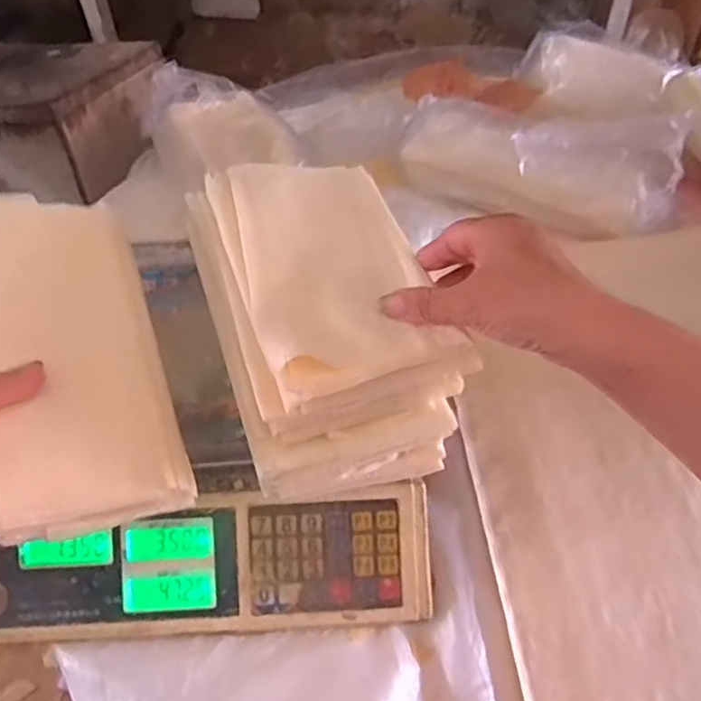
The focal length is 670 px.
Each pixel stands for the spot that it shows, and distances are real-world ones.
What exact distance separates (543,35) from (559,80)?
0.288ft

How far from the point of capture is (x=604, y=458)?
0.54 meters

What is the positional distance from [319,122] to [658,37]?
480 mm

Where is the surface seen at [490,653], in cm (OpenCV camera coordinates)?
(9.5, 20.7, 46.7)

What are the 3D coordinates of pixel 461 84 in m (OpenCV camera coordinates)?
(0.147, -0.354, 0.884)

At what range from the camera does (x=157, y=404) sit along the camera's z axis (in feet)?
1.38

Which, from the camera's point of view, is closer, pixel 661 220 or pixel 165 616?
pixel 165 616

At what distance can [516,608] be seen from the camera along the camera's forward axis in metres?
0.48

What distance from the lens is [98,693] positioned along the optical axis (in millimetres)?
453

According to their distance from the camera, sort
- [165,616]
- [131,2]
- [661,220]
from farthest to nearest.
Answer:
[131,2]
[661,220]
[165,616]

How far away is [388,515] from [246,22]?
1112 mm

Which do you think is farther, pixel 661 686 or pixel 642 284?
pixel 642 284

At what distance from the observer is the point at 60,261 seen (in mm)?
445

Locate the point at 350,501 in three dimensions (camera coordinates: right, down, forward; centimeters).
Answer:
(0.0, 10.6, 47.3)

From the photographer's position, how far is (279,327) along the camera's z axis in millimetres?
370

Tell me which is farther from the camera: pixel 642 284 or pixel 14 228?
pixel 642 284

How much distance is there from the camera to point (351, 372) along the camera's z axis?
0.35 metres

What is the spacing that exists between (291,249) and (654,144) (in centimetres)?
44.0

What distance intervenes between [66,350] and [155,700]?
0.24 meters

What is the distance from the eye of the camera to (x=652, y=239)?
0.71 meters

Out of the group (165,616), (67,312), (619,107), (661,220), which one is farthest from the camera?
(619,107)

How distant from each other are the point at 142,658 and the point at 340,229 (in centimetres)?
32.3

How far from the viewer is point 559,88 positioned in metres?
0.80
